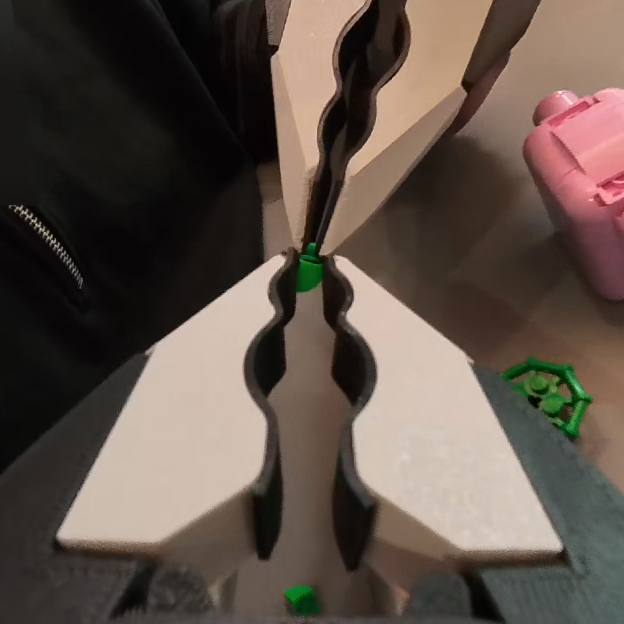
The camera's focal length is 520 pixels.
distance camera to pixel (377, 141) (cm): 14.8
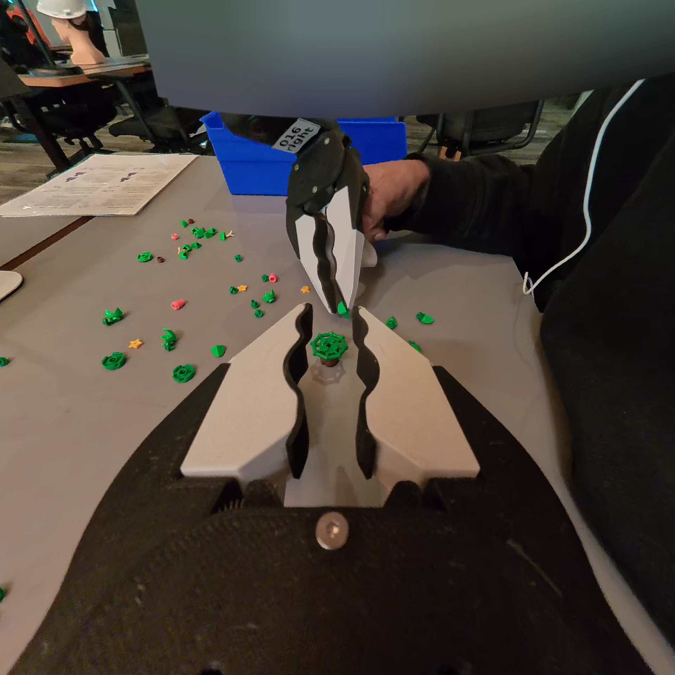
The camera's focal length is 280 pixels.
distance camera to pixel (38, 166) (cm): 256.8
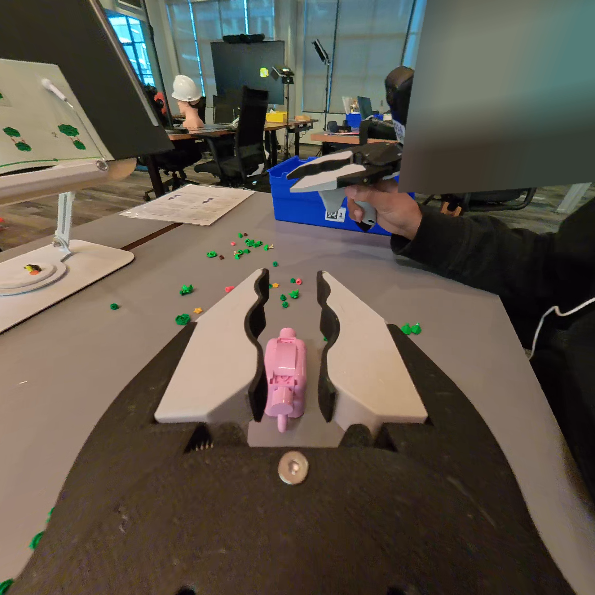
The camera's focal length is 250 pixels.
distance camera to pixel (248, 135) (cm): 207.8
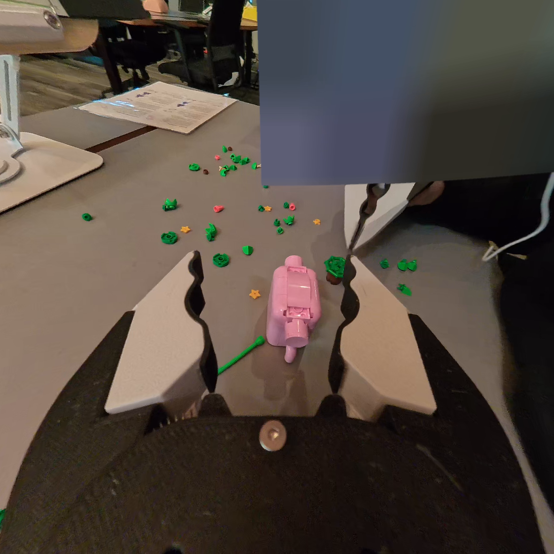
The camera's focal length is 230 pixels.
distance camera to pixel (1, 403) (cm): 14.0
